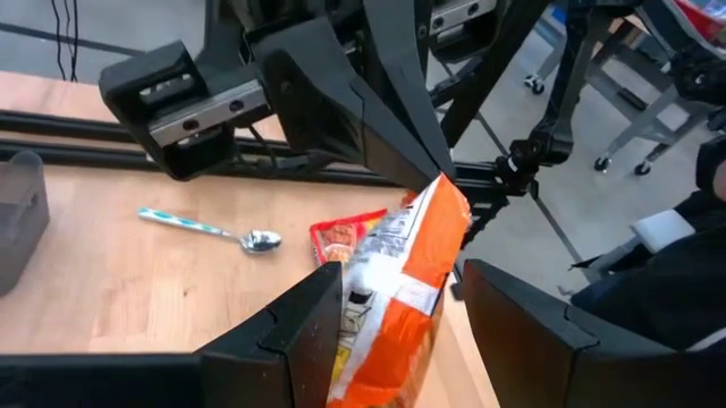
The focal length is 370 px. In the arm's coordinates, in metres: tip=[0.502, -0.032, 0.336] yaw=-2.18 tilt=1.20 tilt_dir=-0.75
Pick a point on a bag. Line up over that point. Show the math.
Bag: pixel (396, 282)
Spot straight below the gripper: (399, 271)
Offset right in the image ≈ 0.000 m
Offset up in the image ≈ -0.003 m
Image right, in the arm's axes = (cos(yaw), sin(yaw)) = (cos(-2.18), sin(-2.18)) = (-0.572, -0.820)
Image up, in the arm's axes = (-sin(yaw), cos(yaw)) = (0.820, -0.572)
Move = offset right · image right + offset up · image up = 0.000 · (-0.572, -0.820) + (-0.003) · (0.820, -0.572) = (-0.002, 0.002) m
Goal = tip + move = (0.502, -0.032) + (-0.002, 0.002) = (0.500, -0.030) m
Length of the move = √((-0.002)² + 0.002²) = 0.003 m
Already lined up (within 0.02 m)? 0.003 < 0.02, so yes
